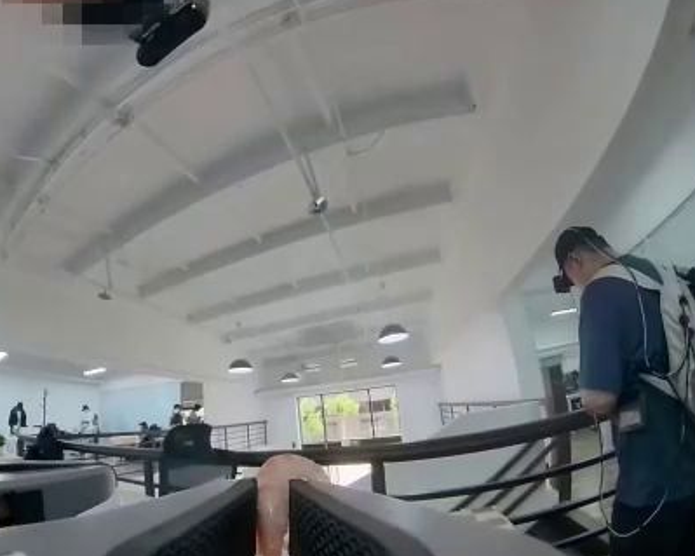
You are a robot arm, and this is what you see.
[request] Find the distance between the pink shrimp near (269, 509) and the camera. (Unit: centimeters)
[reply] 7.4 cm.
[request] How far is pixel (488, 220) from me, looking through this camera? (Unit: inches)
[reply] About 124.8 in from the camera.
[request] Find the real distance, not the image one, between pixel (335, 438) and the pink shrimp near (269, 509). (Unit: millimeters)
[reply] I get 6047 mm.
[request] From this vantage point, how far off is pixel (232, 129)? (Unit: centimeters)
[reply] 228.3 cm, roughly.
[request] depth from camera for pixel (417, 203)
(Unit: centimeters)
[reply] It's 377.4 cm away.
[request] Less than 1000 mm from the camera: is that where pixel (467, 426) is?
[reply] No.
